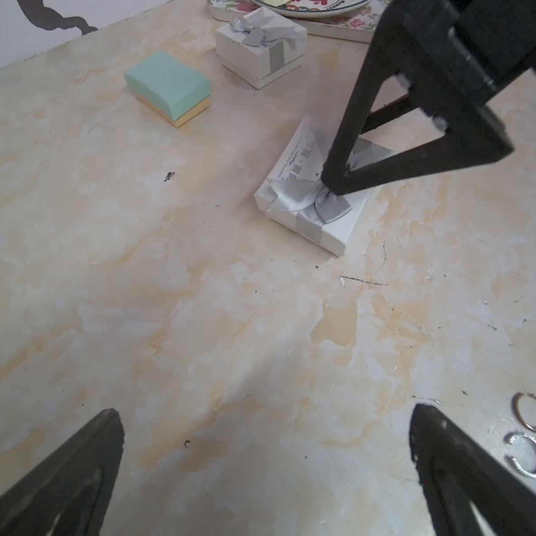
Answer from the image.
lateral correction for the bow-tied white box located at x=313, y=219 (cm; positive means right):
+3
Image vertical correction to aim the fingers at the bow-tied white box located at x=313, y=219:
up
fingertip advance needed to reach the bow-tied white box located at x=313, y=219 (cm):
13
